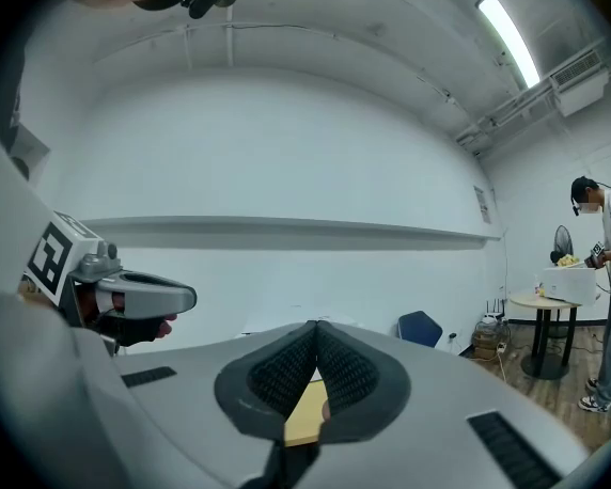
### please estimate depth for the surface at (412, 264)
Report lengths in millimetres. Roughly is fine.
1213

### Camera-to-surface at (391, 295) range? Report lengths in millimetres. Roughly is fine.
1119

### Is it the case that the surface at (261, 190) is closer to the camera than the surface at (346, 95)? True or false?
True.

